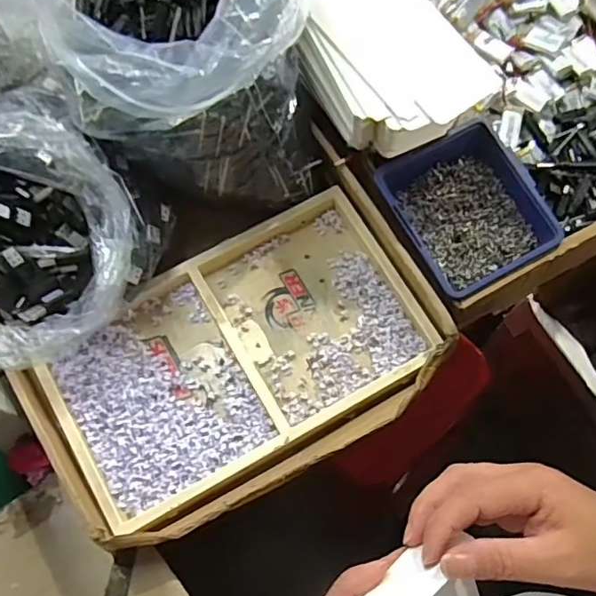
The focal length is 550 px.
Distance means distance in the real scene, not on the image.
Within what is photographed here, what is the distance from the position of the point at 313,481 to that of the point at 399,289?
0.31 m

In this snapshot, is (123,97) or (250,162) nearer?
(123,97)

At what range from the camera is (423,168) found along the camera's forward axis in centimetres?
53.1

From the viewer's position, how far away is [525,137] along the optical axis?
56.8cm

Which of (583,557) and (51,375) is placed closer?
(583,557)

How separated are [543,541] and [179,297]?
0.39 metres

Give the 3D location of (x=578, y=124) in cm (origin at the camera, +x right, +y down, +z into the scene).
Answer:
(28.0, -16.5, 56.8)

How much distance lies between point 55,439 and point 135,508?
0.09 meters

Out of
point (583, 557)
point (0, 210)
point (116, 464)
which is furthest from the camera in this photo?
point (0, 210)

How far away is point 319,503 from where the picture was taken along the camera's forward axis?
675 mm

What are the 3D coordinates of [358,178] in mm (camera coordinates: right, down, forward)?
(57, -103, 530)

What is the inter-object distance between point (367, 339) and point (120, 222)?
232 mm

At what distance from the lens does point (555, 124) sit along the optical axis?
0.56 m

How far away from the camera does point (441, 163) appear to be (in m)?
0.54

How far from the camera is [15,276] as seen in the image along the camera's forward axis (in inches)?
20.00

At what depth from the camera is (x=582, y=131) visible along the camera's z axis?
56.3 cm

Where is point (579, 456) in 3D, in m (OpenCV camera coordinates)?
(0.542, 0.306, 0.984)

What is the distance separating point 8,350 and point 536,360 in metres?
0.87

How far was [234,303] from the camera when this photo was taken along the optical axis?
0.53 m

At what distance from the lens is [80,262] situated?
50.4 cm

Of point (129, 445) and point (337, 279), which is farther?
point (337, 279)

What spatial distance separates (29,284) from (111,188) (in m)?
0.12

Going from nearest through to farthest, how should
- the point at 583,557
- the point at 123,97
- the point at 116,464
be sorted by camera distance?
the point at 583,557 → the point at 123,97 → the point at 116,464
